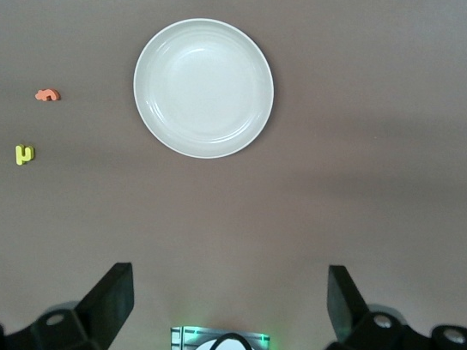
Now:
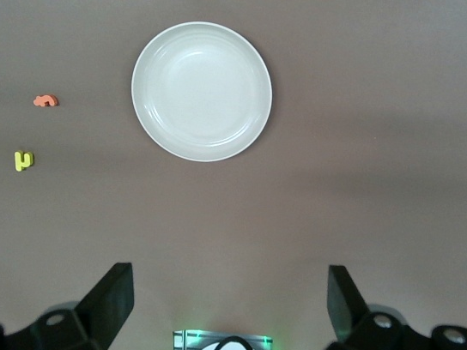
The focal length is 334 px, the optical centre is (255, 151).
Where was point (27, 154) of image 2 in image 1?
[27, 148]
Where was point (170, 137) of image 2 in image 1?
[171, 133]
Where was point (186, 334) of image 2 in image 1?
[184, 331]
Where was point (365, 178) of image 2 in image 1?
[365, 177]
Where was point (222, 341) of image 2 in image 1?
[220, 338]
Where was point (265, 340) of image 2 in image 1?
[262, 338]
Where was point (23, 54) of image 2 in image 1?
[26, 48]
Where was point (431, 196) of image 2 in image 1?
[430, 197]
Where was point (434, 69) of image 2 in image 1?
[436, 69]
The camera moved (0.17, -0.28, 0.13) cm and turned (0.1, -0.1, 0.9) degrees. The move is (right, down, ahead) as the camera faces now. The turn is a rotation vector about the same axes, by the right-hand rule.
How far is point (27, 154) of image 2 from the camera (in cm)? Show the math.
Match in image 1: (27, 148)
Lens distortion: small
Corrected for the turn = (27, 148) rotated by (-0.1, 0.1, -0.9) degrees = (28, 152)
Parallax in y = 152 − 154 = -2 px, too small to triangulate
Depth ≈ 52.4 cm
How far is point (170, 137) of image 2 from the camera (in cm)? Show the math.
Match in image 1: (171, 133)
Lens distortion: small
Corrected for the turn = (171, 133) rotated by (-0.1, 0.1, -0.9) degrees = (171, 135)
Parallax in y = 135 − 137 = -2 px, too small to triangulate
Depth ≈ 50.4 cm
